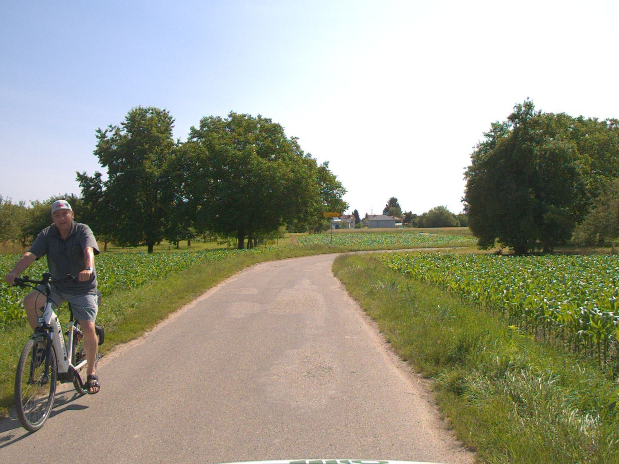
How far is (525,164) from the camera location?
137 feet

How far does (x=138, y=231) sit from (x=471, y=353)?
173 ft

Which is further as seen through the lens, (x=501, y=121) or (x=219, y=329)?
(x=501, y=121)

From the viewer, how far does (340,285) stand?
1769 cm

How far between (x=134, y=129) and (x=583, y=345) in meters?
56.5

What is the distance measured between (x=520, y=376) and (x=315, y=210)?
50.8 meters

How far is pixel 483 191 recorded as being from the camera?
4247cm

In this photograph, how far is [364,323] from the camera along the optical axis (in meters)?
10.4

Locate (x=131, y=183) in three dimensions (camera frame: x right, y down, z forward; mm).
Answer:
(-16366, -4219, 57243)

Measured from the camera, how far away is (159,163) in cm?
5857

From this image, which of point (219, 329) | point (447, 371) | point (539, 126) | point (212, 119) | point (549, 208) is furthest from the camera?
point (212, 119)

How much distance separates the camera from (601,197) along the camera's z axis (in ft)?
127

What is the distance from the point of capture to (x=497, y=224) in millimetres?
41857

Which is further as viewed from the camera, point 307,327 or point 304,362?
point 307,327

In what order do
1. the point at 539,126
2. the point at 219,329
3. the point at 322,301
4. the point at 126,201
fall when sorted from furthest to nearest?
1. the point at 126,201
2. the point at 539,126
3. the point at 322,301
4. the point at 219,329

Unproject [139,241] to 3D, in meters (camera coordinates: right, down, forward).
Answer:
(-15.85, 0.80, 57.93)

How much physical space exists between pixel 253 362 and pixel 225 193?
153ft

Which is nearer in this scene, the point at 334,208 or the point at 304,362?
the point at 304,362

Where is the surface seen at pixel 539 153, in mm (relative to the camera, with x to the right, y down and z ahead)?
(15008, -4883, 40871)

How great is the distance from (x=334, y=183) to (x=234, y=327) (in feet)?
177

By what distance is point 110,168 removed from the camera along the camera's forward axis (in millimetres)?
58643

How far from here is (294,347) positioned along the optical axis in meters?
8.27

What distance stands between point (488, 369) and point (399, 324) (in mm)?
3322
